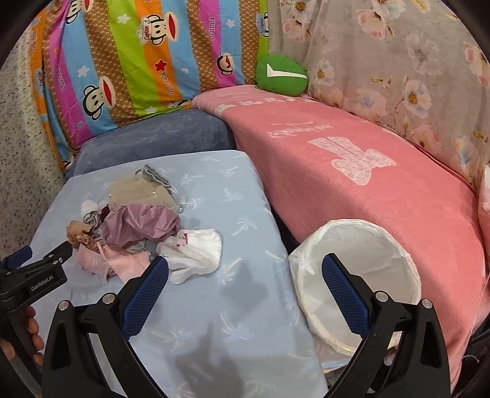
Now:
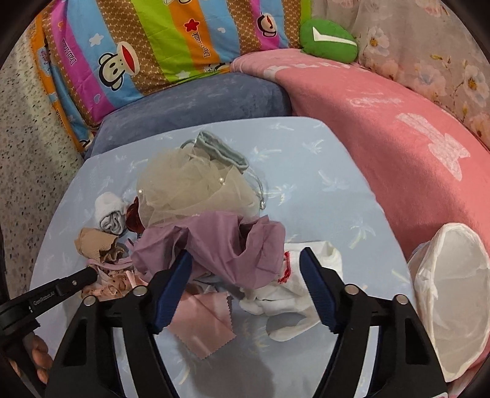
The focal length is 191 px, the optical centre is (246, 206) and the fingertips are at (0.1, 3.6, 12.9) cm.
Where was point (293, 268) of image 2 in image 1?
[189, 243]
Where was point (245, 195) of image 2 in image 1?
[167, 201]
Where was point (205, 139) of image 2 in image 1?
[147, 169]
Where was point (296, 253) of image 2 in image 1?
[193, 235]
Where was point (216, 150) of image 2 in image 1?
[153, 175]
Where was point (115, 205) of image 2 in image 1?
[94, 207]
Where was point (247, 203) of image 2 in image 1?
[168, 207]
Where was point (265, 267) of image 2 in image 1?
[159, 227]
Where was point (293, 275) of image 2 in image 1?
[188, 245]
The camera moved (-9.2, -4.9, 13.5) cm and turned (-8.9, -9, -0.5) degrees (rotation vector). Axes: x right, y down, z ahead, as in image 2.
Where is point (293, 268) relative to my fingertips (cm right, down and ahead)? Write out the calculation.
Same point in image 1: (189, 243)
Lens distortion: too large to triangulate
Depth ~ 17.5 cm
Right of the camera ~ 4.6 cm
Down from the camera ~ 6.1 cm
From the fingertips = (right, down, depth) - fingertips = (4.6, 6.1, 17.5) - (0.1, 3.6, 12.9) = (4.5, 2.5, 4.6) cm
Is that point where the fingertips would close? no
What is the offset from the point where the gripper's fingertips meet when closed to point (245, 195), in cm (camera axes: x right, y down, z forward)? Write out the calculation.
Same point in image 1: (167, 201)
Lens distortion: too large to triangulate
Depth ~ 20.1 cm
Right of the camera = (x - centre x) * depth / focal length = (245 - 246) * 20.1 / 191 = -0.1 cm
Down from the camera = (y - centre y) * depth / focal length = (195 - 206) * 20.1 / 191 = -1.2 cm
From the fingertips = (right, down, depth) - fingertips = (-0.1, -1.2, 20.1) - (0.1, 3.6, 12.9) = (-0.2, -4.8, 7.2) cm
Is that point where the fingertips would close? no
